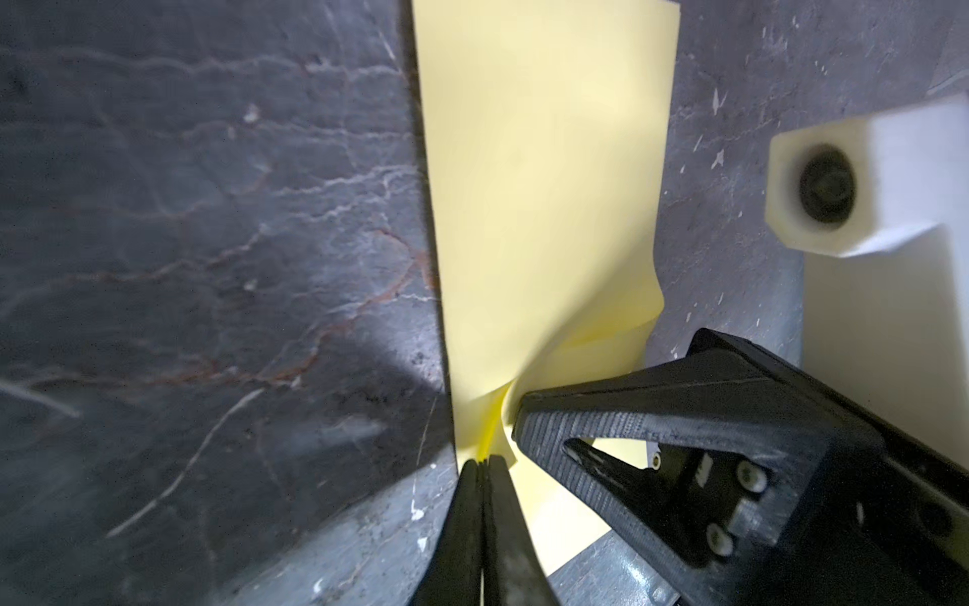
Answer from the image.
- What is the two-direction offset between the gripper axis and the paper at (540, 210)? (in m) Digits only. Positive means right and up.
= (0.018, 0.063)
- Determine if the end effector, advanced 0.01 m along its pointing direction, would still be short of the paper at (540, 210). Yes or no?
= Yes.
